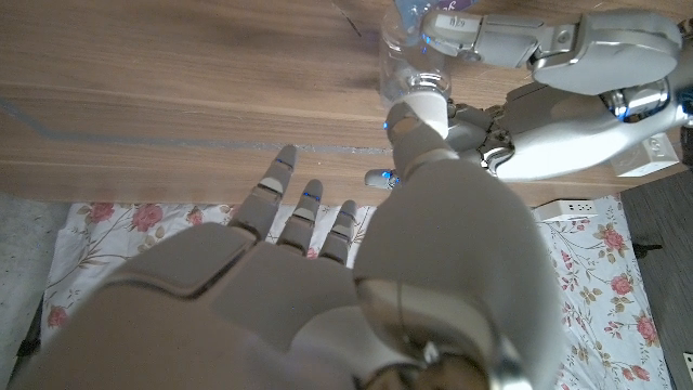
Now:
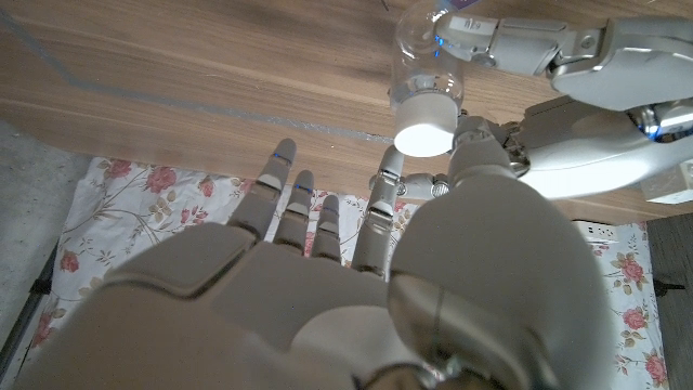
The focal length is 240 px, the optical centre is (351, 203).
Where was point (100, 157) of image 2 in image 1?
[79, 203]
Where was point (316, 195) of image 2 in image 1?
hidden
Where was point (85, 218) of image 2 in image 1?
[69, 268]
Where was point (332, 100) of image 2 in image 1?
[315, 121]
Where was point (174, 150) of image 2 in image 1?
[158, 186]
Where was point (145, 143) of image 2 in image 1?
[127, 183]
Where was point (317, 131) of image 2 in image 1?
[303, 151]
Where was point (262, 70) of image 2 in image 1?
[243, 102]
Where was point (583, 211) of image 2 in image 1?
[563, 191]
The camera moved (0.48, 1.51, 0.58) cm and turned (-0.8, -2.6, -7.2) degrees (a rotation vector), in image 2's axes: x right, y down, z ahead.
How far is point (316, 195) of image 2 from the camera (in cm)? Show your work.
Same point in image 1: hidden, so can't triangulate
Estimated depth ~ 63.3 cm
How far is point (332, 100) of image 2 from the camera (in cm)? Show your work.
Same point in image 1: (315, 121)
Lens distortion: small, but non-square pixels can throw off triangulation
Estimated depth ~ 32.5 cm
